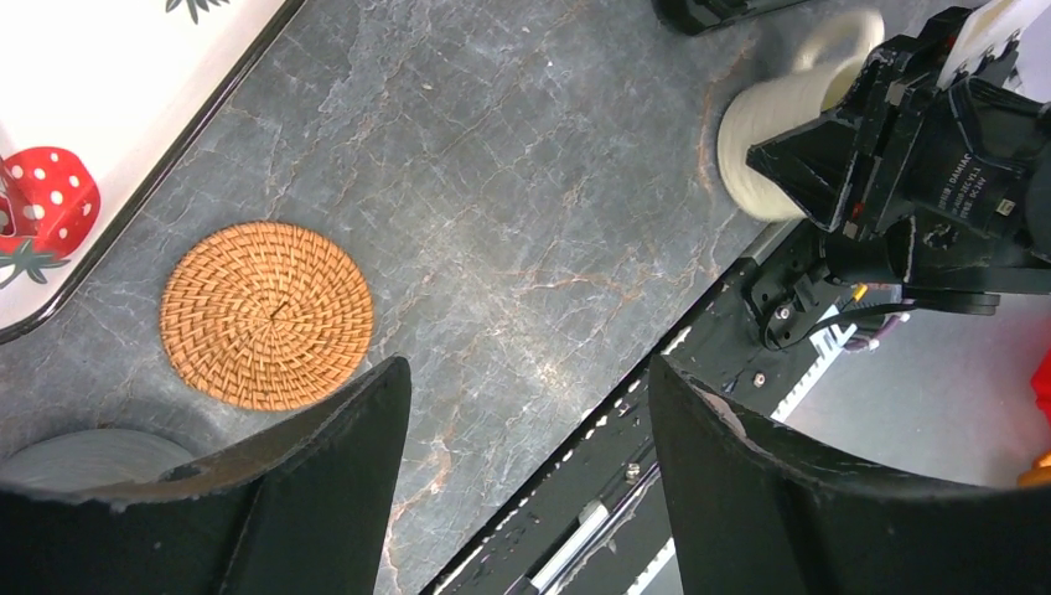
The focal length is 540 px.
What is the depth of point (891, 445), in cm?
49.6
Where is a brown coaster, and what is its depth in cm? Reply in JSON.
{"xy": [264, 303], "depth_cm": 27.5}
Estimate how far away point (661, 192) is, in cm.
37.2
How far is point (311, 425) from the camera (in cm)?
9.3
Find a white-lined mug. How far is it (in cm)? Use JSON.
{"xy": [775, 105], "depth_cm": 34.3}
